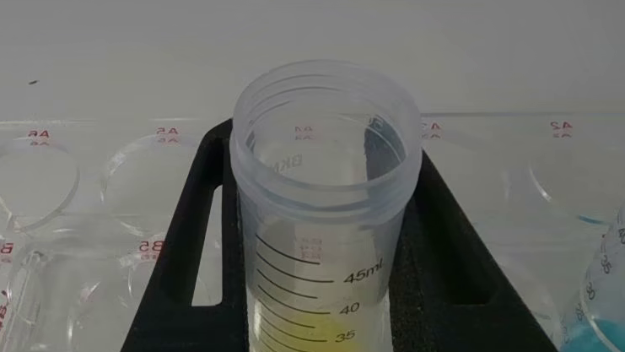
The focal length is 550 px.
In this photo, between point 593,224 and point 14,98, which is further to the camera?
point 14,98

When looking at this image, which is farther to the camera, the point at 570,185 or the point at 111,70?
the point at 111,70

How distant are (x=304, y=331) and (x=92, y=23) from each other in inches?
9.60

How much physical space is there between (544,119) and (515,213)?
2.34 inches

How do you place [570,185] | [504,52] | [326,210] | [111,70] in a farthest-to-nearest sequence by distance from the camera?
[504,52] → [111,70] → [570,185] → [326,210]

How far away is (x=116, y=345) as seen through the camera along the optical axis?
0.185 m

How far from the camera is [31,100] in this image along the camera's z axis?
253 millimetres

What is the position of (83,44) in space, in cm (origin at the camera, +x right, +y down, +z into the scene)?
(-12.3, -7.0, 27.9)

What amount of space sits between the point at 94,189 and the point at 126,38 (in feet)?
0.326

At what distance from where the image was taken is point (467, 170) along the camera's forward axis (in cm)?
24.2

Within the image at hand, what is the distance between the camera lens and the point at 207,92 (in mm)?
262

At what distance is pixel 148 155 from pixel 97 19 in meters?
0.106

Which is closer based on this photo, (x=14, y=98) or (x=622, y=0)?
(x=14, y=98)

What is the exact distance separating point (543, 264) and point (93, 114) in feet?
0.671

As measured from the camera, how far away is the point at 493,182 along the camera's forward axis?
0.786ft

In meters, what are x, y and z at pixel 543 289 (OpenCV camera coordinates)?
(0.085, 0.042, 0.211)

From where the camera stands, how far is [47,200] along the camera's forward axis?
220mm

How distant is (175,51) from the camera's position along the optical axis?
0.279m

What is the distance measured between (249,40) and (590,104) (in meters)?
0.172

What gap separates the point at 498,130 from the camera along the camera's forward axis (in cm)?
25.9

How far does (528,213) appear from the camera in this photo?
0.757 ft

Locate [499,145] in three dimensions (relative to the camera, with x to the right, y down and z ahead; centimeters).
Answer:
(8.4, -1.4, 25.3)

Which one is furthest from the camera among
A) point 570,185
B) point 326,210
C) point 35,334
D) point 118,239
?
point 570,185
